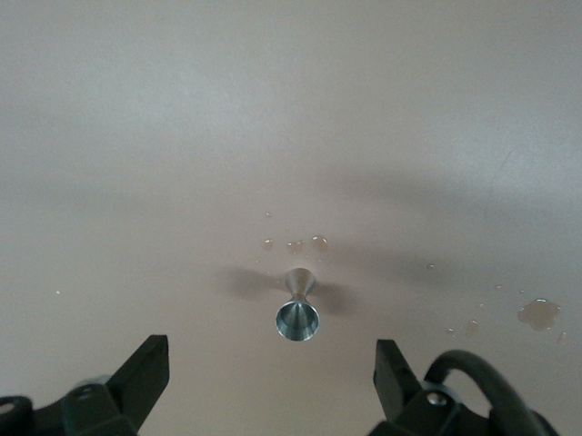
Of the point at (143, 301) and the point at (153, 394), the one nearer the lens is the point at (153, 394).
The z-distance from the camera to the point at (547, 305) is 49.4 centimeters.
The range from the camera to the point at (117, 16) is 43.2 centimeters.
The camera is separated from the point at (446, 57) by 42.8 centimeters.
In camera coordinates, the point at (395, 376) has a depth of 12.0 centimeters.
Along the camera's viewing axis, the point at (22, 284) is 51.9 centimeters out.
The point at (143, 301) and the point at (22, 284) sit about 18.3 centimeters from each other.
